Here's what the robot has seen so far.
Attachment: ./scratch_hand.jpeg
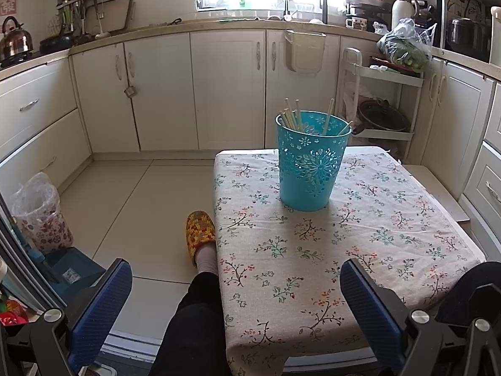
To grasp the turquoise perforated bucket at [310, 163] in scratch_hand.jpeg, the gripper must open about 0.114 m.
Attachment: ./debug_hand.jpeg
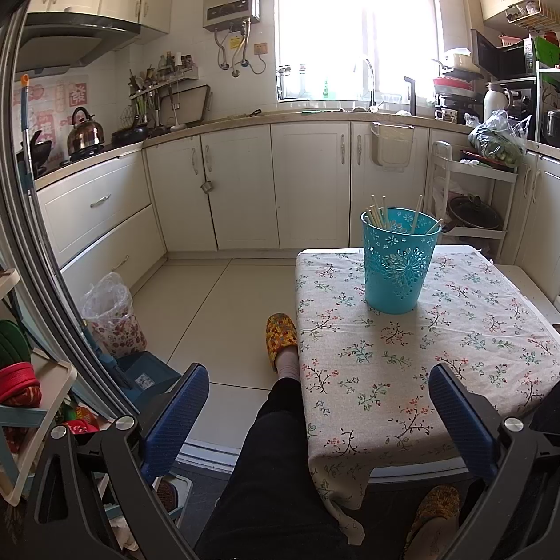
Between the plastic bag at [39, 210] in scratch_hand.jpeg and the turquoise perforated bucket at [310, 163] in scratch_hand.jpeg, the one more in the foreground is the turquoise perforated bucket.
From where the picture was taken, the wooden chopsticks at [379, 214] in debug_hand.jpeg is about 0.474 m away.
